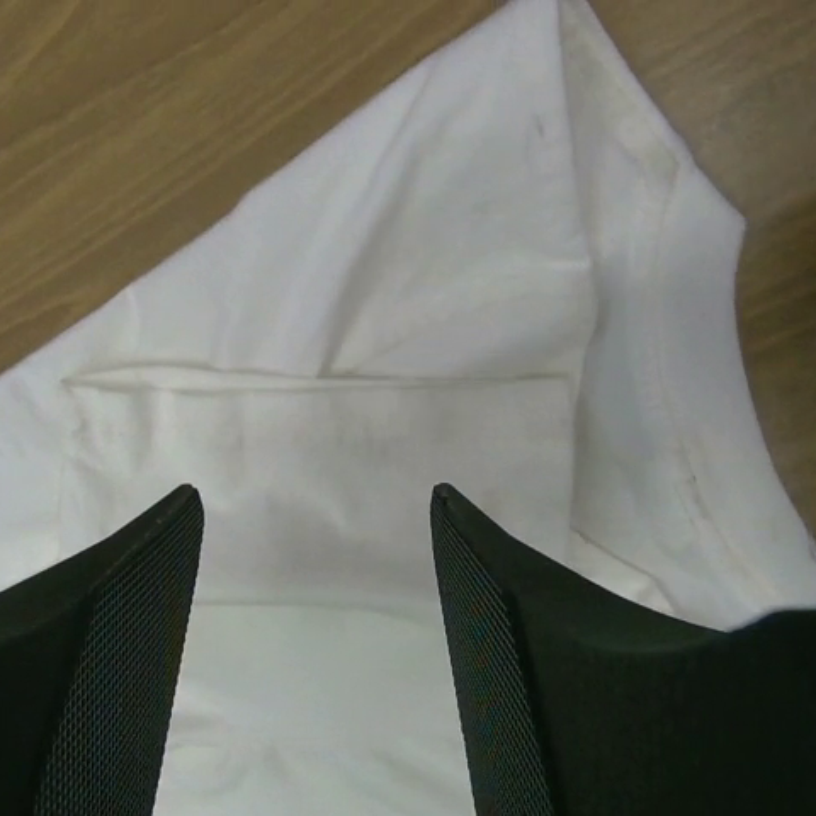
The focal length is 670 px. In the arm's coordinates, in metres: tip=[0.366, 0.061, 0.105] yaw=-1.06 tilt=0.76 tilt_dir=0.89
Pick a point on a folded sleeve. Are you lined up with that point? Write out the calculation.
Folded sleeve: at (335, 459)
Spot straight below the gripper: (407, 426)
Offset right in the image: about -0.026 m
Offset up in the image: about -0.013 m
Image right, in the arm's axes = (cos(yaw), sin(yaw)) = (cos(-1.06), sin(-1.06)) = (0.489, -0.872)
Image up, in the arm's axes = (-sin(yaw), cos(yaw)) = (0.872, 0.489)
Move = offset right * image right + offset up * image up = -0.026 * (0.489, -0.872) + (-0.013) * (0.872, 0.489) = (-0.024, 0.016) m
Target = tip + move = (0.366, 0.061) + (-0.024, 0.016) = (0.342, 0.077) m
Distance to move = sqrt((-0.024)^2 + 0.016^2) = 0.029 m
Lined up (within 0.02 m)? 0.029 >= 0.02, so no
